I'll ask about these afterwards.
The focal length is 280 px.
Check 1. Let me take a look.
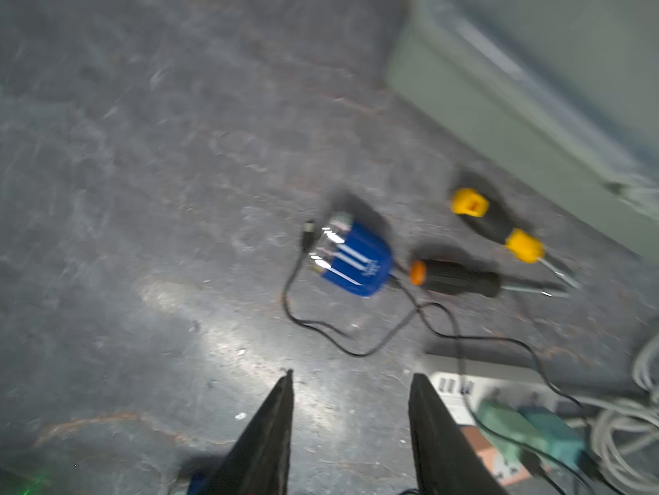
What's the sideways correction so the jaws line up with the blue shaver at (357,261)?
right 0.007 m
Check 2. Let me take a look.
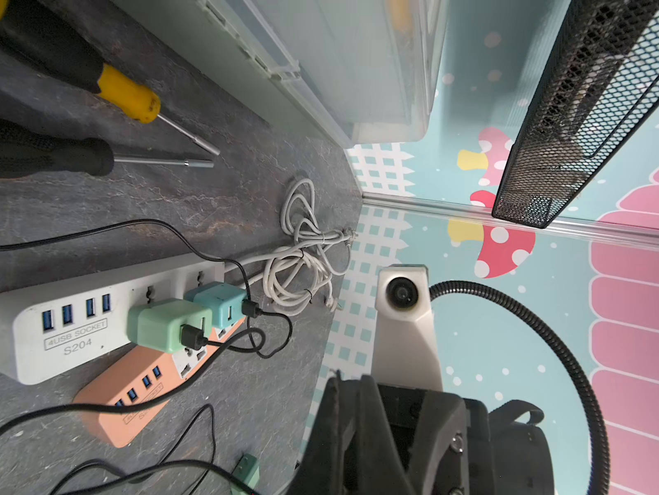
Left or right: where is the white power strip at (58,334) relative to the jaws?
left
